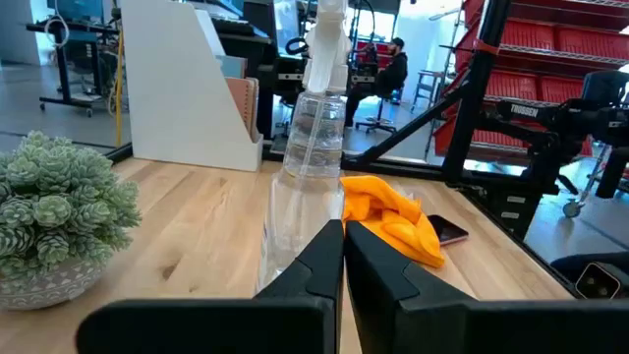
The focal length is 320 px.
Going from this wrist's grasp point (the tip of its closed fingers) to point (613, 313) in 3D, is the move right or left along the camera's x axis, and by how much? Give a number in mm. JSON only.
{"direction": "right", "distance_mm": 22}

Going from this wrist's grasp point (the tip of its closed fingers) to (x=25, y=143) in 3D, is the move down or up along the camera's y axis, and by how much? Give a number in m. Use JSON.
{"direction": "up", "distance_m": 0.051}

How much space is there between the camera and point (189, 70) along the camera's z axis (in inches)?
23.29

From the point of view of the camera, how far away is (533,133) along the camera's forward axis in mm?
776

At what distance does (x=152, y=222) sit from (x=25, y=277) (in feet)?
0.629

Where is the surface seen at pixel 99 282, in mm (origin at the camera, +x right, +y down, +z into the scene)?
(-221, 104, 320)

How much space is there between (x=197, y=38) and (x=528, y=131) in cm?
78.1

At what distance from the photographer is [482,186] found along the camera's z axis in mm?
777

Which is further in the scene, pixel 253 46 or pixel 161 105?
pixel 253 46

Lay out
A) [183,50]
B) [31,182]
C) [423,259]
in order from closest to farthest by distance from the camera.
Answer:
[31,182]
[423,259]
[183,50]

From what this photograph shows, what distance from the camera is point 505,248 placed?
1.628 feet

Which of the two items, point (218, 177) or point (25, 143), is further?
point (218, 177)

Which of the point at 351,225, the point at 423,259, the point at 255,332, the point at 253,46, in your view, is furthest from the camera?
the point at 253,46

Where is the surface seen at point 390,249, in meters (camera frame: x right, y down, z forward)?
(0.019, 0.018, 0.081)

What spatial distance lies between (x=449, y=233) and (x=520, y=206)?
40.8 centimetres

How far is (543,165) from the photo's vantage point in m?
0.770

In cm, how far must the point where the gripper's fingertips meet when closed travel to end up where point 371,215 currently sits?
39.6

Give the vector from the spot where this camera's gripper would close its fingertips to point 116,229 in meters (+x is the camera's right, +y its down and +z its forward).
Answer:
(-0.198, 0.027, 0.185)

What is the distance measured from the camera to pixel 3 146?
8.925ft

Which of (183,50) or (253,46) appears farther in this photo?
(253,46)

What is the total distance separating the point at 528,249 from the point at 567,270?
0.192ft

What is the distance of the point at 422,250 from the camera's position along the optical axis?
41.8 centimetres

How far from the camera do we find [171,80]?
599mm

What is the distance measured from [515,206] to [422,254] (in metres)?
0.516

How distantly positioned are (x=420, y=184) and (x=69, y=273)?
2.122ft

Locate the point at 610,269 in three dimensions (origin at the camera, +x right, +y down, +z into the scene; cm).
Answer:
(34.2, 10.4, 36.7)

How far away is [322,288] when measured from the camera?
6.1 cm
